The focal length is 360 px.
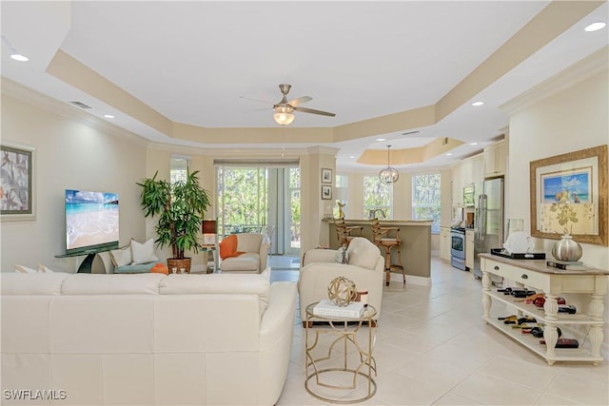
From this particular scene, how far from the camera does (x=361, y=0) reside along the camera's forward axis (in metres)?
2.65

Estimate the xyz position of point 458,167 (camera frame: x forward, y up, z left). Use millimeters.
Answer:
(8812, 850, -3712)

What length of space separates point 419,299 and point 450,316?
34.2 inches

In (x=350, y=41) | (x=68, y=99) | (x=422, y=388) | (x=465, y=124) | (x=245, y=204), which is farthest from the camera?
(x=245, y=204)

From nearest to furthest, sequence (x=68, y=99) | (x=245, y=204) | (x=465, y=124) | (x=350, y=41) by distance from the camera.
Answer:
(x=350, y=41)
(x=68, y=99)
(x=465, y=124)
(x=245, y=204)

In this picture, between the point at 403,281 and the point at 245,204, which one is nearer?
the point at 403,281

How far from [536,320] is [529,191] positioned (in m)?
1.39

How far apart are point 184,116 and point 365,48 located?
144 inches

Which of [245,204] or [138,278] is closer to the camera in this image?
[138,278]

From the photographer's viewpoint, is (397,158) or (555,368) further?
(397,158)

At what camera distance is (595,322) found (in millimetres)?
2980

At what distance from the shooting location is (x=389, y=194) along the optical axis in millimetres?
11016

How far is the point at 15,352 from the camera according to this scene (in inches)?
89.4

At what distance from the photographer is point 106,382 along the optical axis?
7.41 feet

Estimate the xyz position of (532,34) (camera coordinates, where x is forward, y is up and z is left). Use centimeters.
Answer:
(295, 136, -184)

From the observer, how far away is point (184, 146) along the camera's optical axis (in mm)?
7184

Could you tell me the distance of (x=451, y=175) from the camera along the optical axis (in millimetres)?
9703

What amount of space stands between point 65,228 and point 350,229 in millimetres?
4541

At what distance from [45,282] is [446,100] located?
4679 mm

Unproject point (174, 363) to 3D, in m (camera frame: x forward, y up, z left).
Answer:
(2.25, -0.99, 0.80)

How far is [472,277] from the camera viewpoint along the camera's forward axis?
698 cm

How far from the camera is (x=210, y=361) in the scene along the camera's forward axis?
88.7 inches

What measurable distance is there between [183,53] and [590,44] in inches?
137
